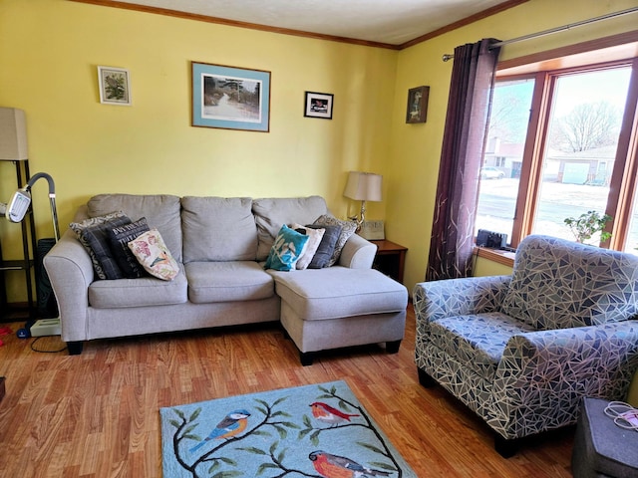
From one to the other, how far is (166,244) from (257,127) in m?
1.29

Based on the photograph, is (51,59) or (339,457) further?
(51,59)

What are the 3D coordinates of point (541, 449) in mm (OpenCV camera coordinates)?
(1073, 1015, 1977)

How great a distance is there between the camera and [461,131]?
300 centimetres

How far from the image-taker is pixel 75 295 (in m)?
2.48

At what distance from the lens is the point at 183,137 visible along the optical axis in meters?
3.45

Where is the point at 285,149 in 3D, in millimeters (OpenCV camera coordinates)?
(-306, -817, 3758)

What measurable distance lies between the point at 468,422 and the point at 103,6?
3.72m

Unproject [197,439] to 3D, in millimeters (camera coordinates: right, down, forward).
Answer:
(-560, 929, 1897)

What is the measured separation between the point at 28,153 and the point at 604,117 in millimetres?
3964

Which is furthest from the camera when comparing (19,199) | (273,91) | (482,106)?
(273,91)

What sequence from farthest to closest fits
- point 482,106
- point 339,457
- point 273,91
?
point 273,91
point 482,106
point 339,457

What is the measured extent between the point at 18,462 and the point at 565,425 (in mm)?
2425

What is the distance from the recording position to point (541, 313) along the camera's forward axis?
2.25 metres

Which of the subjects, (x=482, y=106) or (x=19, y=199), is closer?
(x=19, y=199)

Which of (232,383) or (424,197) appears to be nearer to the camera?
(232,383)

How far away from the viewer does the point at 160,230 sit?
124 inches

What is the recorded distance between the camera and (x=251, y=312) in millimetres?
2951

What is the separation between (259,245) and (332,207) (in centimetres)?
97

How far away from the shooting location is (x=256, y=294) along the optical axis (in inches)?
113

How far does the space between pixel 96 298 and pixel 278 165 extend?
1899 millimetres

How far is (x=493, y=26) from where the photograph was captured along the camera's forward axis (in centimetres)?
286

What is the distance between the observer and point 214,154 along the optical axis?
140 inches
